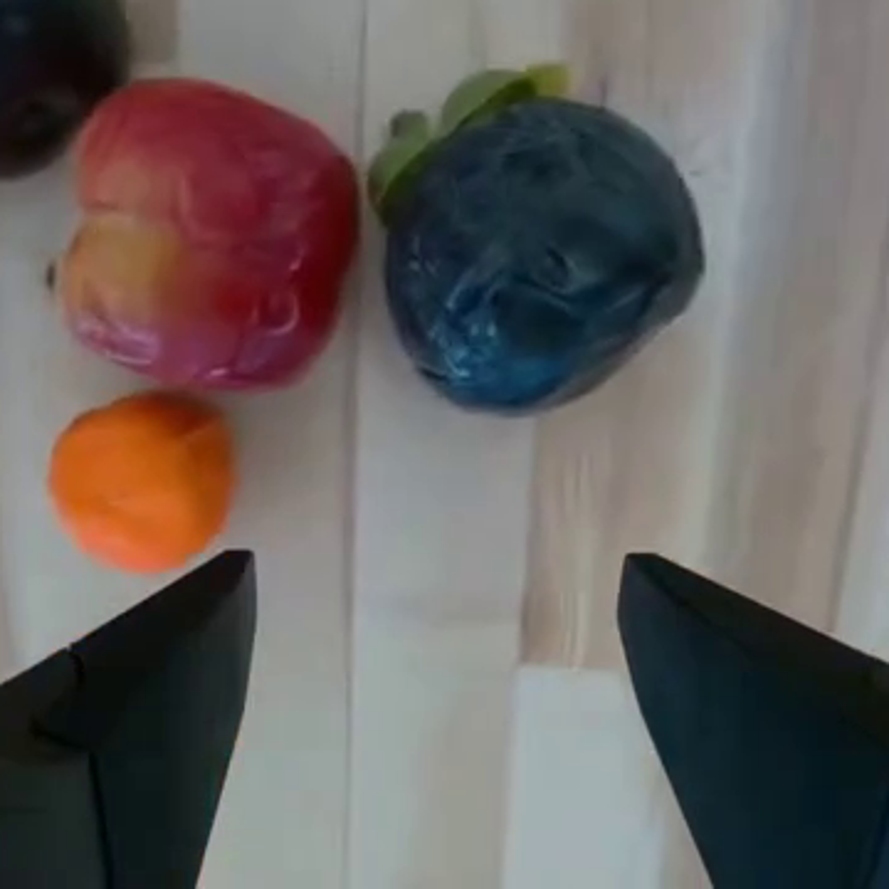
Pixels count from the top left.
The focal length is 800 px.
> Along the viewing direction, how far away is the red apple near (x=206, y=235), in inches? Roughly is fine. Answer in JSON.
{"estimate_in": 6}
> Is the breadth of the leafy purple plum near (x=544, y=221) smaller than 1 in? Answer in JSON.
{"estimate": false}
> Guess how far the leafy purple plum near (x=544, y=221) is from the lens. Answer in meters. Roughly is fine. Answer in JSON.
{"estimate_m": 0.14}
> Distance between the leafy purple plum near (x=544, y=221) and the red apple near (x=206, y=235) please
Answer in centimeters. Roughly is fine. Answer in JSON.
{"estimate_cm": 6}
